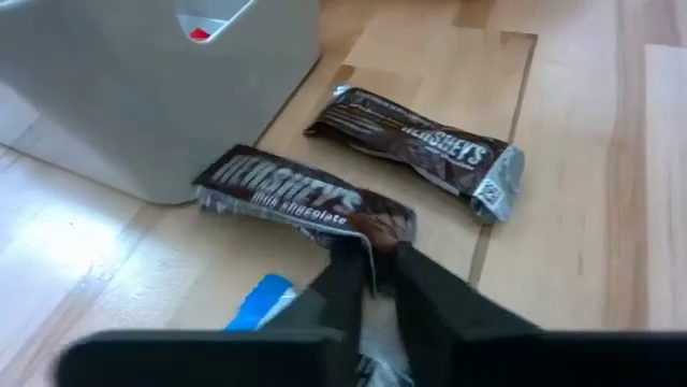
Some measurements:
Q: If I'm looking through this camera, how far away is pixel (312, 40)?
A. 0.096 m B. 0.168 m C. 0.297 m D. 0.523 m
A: B
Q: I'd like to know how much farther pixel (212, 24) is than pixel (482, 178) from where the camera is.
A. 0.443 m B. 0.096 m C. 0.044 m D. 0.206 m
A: B
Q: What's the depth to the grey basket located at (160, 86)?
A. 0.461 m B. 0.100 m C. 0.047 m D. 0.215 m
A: B
